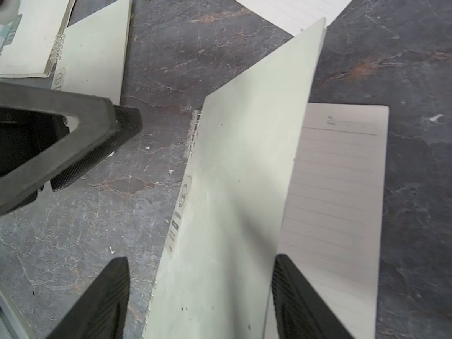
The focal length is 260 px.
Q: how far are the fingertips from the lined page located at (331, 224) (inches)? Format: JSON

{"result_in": 5.0}

